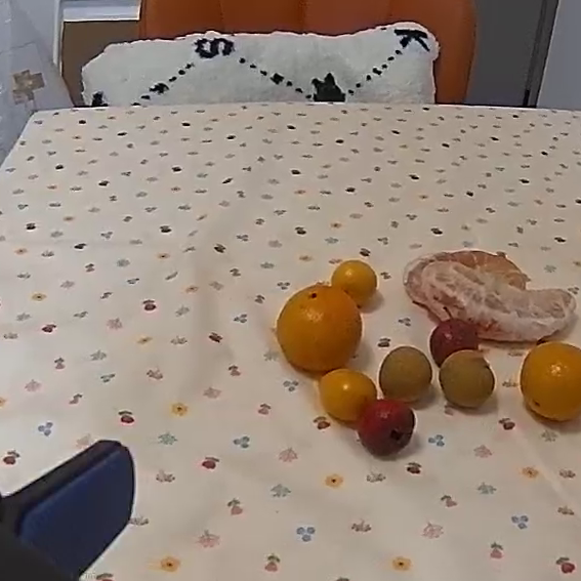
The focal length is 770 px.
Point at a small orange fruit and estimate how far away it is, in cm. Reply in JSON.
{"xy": [561, 379], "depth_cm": 34.8}
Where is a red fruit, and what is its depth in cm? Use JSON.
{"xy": [389, 421], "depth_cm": 32.2}
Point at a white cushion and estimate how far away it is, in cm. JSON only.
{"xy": [384, 65], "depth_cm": 100.2}
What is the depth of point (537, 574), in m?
0.28
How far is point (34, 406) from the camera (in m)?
0.32
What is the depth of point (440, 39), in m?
1.05
